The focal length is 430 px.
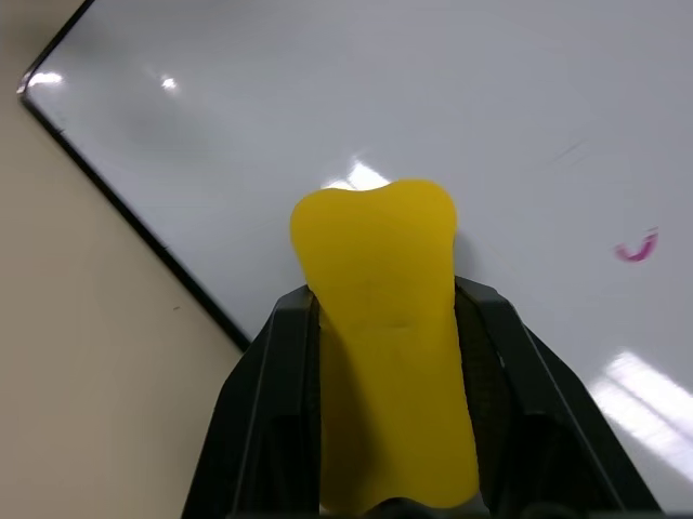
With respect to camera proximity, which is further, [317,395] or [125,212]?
[125,212]

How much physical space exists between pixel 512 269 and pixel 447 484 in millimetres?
55

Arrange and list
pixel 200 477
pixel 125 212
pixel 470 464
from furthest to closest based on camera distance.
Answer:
1. pixel 125 212
2. pixel 470 464
3. pixel 200 477

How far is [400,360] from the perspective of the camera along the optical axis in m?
0.09

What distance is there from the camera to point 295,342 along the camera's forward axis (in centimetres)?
7.3

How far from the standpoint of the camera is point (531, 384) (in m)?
0.06

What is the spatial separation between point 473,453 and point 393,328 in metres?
0.03

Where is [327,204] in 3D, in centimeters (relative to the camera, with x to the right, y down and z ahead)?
(-0.3, -1.2, 9.7)

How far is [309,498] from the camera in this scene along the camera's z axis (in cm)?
6.9

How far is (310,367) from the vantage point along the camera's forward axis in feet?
0.23

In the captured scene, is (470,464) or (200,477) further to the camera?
(470,464)

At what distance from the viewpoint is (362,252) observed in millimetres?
92

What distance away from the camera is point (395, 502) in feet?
0.27

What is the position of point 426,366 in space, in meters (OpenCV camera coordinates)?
(0.017, 0.022, 0.086)

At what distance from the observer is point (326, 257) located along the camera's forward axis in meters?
0.09

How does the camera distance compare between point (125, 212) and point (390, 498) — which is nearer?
point (390, 498)

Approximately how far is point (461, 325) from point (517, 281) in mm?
32

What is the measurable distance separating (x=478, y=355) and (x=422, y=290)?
0.02 m

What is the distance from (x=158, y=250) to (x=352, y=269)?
0.226ft

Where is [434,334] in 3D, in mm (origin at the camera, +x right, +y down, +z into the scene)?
(19, 15, 87)

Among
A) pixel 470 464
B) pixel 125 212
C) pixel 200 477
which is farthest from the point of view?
pixel 125 212

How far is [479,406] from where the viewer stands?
76 mm
